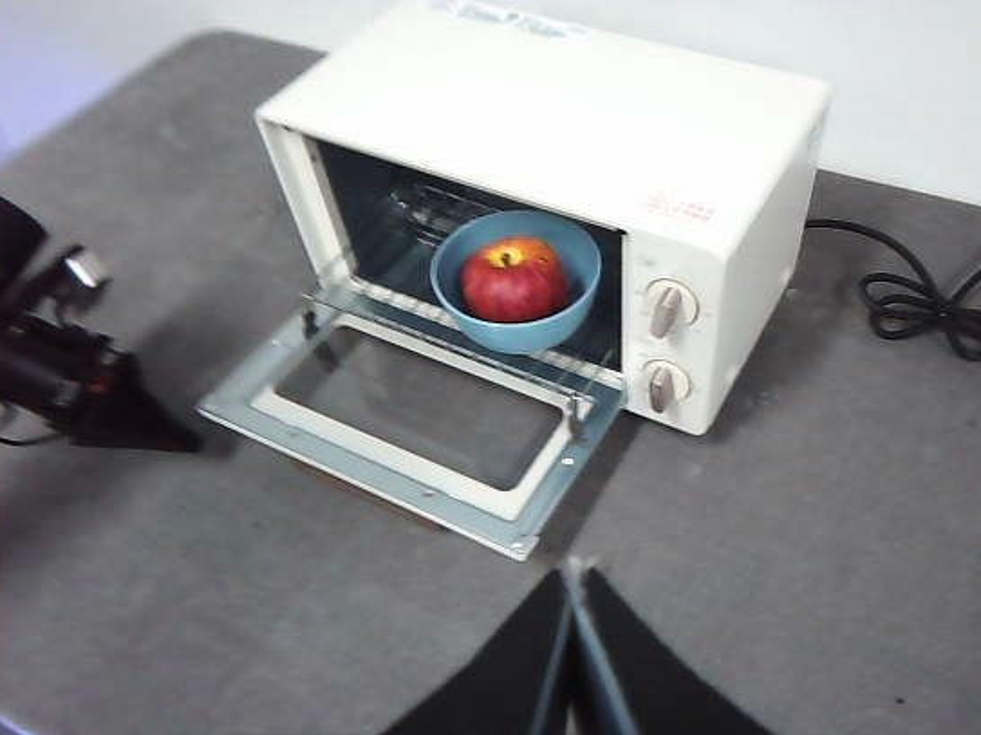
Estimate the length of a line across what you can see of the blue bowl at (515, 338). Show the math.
Actual size ≈ 11.6 cm
Opposite edges: (432, 281), (597, 281)
Size in pixels = 597 - 432 = 165 px
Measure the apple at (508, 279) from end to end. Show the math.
Actual size ≈ 7.0 cm
Opposite edges: (463, 289), (562, 269)
Size in pixels = √((562 - 463)² + (289 - 269)²) = 101 px
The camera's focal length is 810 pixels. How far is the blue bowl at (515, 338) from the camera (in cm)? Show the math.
Distance from the camera = focal length · actual size / size in pixels = 810 · 11.6 / 165 = 56.9 cm
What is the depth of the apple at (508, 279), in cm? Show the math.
Distance from the camera = focal length · actual size / size in pixels = 810 · 7.0 / 101 = 56.1 cm
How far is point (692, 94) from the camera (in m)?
0.57
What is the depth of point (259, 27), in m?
1.02
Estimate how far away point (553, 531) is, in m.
0.60
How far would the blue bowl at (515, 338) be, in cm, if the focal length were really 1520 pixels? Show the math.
Distance from the camera = focal length · actual size / size in pixels = 1520 · 11.6 / 165 = 106.9 cm
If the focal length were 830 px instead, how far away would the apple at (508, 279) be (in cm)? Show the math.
Distance from the camera = focal length · actual size / size in pixels = 830 · 7.0 / 101 = 57.5 cm
